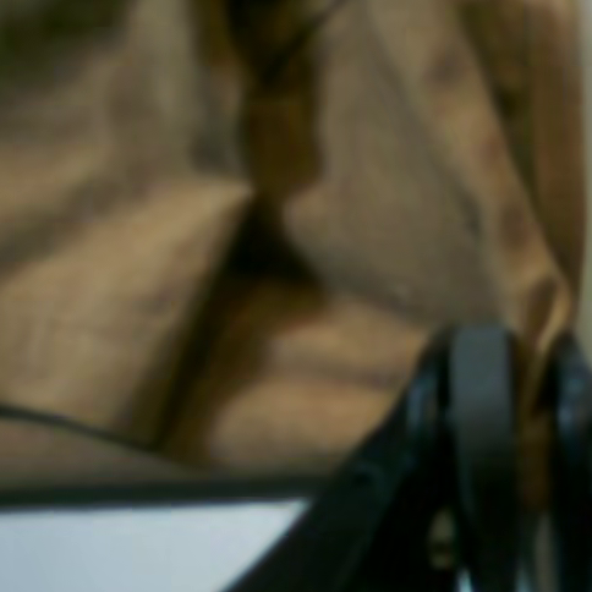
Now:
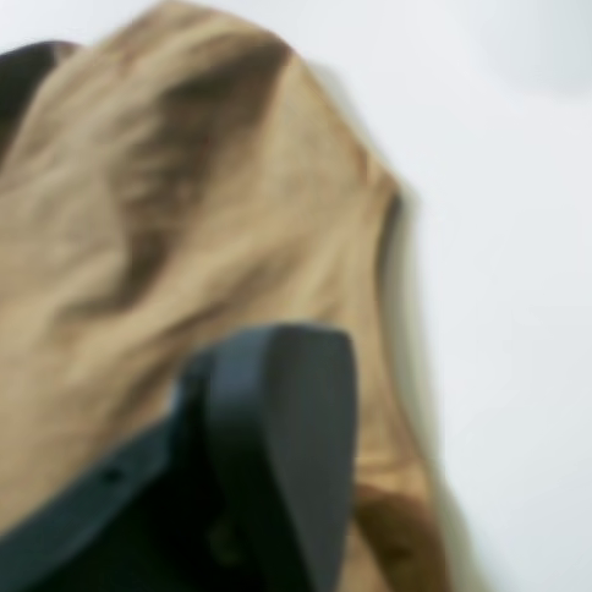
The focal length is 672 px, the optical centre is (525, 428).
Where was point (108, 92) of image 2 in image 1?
out of view
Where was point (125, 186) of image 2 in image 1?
out of view
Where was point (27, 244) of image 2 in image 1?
out of view
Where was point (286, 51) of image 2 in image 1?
out of view
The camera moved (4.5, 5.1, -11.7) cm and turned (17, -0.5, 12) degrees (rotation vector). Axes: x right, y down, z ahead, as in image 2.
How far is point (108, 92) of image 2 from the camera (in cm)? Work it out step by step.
Match in image 1: out of view, so can't triangulate
Depth by eye ≈ 29.7 cm
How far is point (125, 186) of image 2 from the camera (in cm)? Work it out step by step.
Match in image 1: out of view, so can't triangulate
Depth by eye ≈ 27.9 cm
